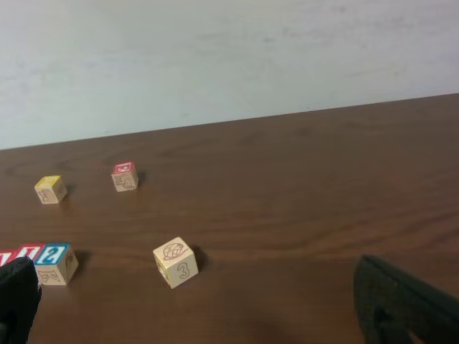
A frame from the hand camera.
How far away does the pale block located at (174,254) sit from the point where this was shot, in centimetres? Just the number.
30.3
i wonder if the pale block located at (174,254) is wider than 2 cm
Yes
